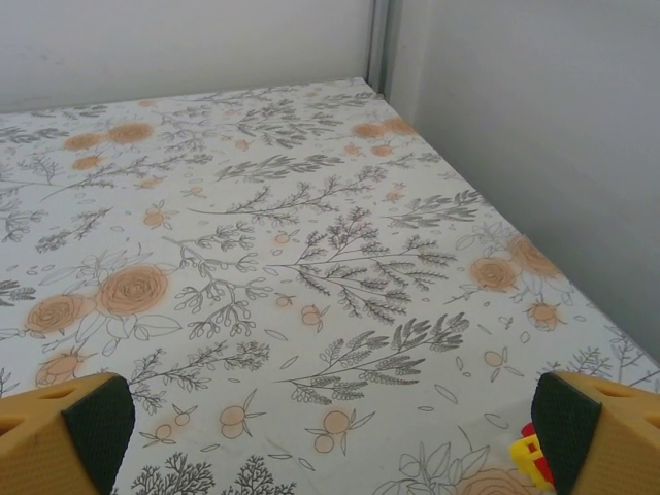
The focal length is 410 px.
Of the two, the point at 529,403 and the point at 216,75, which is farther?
the point at 216,75

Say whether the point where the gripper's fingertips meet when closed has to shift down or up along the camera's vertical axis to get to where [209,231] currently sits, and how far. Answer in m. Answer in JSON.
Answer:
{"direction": "up", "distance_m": 0.045}

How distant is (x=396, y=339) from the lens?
22.0cm

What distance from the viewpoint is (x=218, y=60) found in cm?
49.0

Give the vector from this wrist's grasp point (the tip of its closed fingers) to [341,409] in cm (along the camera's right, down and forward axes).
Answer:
(0.4, 4.3, 9.7)

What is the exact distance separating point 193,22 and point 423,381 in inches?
17.97

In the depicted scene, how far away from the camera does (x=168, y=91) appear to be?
19.40 inches

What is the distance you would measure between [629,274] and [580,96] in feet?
0.50

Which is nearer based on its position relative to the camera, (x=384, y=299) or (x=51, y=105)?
(x=384, y=299)

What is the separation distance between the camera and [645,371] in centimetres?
21.1

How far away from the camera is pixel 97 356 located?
207 millimetres

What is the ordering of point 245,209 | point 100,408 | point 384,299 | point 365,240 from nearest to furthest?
1. point 100,408
2. point 384,299
3. point 365,240
4. point 245,209

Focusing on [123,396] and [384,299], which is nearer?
[123,396]

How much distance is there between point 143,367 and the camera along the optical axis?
0.20 meters

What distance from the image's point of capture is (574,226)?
1.192 feet

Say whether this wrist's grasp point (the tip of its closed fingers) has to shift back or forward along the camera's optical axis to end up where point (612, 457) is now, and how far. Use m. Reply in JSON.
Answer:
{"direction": "back", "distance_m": 0.023}

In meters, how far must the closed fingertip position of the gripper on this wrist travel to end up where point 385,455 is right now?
0.10

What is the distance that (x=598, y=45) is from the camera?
31.2 centimetres

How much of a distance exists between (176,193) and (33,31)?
0.28 meters

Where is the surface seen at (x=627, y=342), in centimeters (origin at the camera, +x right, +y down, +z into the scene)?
(16.5, 5.4, 22.4)

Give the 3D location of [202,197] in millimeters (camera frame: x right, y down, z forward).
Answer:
(-98, -37, 309)

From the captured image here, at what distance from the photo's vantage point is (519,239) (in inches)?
11.24

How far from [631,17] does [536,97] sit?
0.10 meters

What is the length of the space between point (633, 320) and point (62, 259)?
42.5cm

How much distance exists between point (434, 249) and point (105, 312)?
206 mm

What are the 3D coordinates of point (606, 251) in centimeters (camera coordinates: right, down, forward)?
(23.1, 0.4, 33.7)

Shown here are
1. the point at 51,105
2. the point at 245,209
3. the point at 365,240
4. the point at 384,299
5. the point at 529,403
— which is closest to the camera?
the point at 529,403
